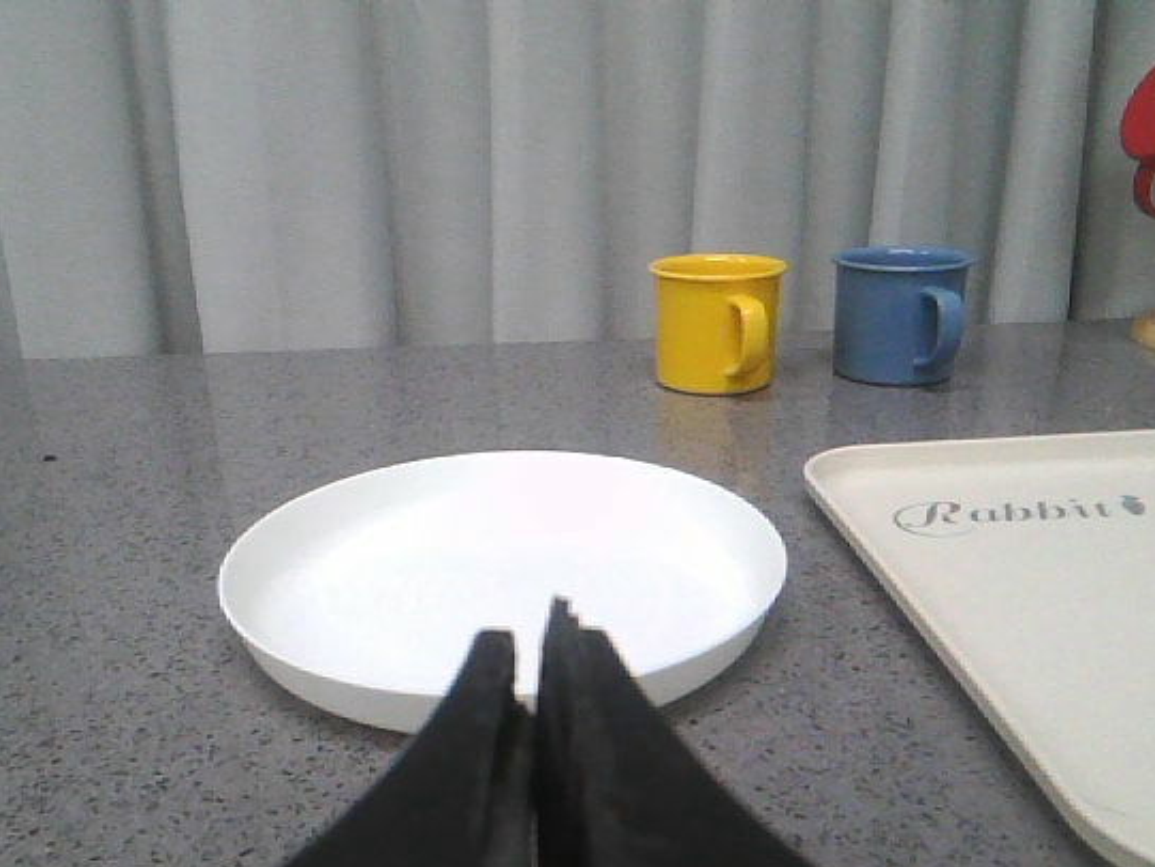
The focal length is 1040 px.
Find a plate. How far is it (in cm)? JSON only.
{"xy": [504, 560], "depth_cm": 39.3}
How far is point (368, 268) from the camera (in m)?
0.705
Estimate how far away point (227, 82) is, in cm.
65.8
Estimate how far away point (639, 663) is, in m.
0.316
